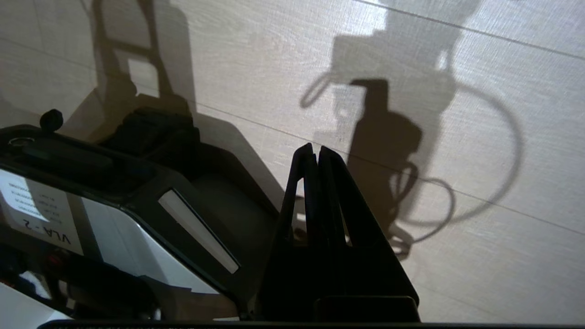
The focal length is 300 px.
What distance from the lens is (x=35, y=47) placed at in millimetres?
520

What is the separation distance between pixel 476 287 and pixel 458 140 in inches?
10.30

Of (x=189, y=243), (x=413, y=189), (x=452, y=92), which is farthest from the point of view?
(x=413, y=189)

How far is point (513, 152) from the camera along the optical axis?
14.50 inches

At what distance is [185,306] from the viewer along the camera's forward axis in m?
0.301

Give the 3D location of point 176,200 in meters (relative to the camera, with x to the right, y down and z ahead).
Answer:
(-0.120, 0.037, 0.299)

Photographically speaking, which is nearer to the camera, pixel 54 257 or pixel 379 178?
pixel 54 257

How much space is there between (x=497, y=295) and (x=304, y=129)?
1.351 feet

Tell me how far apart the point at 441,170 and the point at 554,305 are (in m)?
0.289

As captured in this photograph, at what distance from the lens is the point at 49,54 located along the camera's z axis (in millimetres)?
518

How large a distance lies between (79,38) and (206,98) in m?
0.242

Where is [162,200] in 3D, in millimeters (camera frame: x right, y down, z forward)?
(-128, 36, 287)

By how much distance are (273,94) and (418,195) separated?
0.850 feet

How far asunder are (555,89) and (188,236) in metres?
0.428

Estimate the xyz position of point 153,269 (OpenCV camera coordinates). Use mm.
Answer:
(-136, 102, 284)

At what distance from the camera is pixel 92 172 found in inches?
11.45

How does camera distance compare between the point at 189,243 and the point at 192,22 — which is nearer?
the point at 189,243

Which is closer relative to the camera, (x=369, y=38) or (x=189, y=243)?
(x=189, y=243)

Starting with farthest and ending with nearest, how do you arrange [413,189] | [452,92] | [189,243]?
[413,189] > [452,92] > [189,243]

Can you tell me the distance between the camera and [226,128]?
48.1cm

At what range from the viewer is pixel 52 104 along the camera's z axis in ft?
1.880

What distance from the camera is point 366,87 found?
38.8 centimetres

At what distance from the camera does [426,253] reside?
1.553 feet
